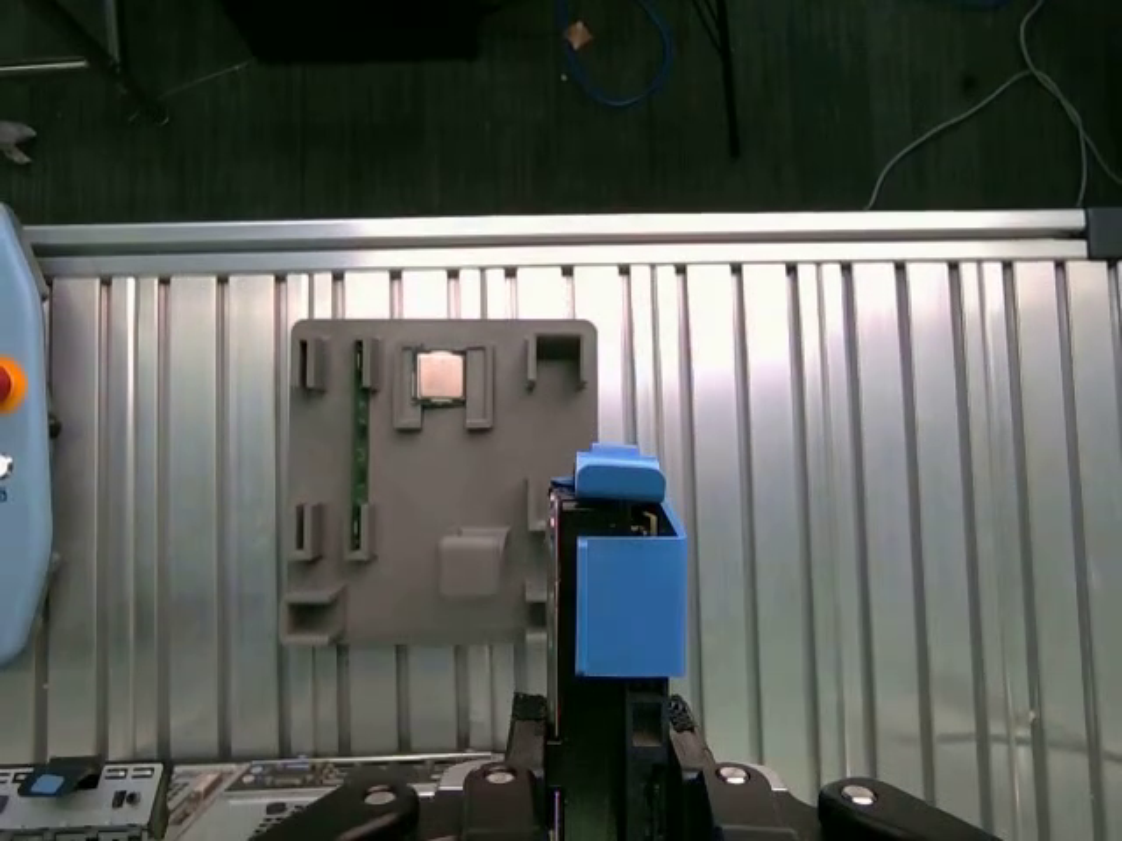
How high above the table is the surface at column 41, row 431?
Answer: Its height is 0.036 metres.
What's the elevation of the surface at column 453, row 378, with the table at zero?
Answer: Its height is 0.016 metres.
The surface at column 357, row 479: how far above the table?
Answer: It's 0.022 metres up.
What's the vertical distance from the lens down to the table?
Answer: The camera is at 0.475 metres.
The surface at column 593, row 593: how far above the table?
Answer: It's 0.349 metres up.
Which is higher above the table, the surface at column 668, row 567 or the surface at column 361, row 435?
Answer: The surface at column 668, row 567 is higher.
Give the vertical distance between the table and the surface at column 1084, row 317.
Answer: It's 0.000 metres up.
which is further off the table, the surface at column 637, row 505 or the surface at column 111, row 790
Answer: The surface at column 637, row 505 is higher.
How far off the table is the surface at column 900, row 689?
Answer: Its height is 0.000 metres.
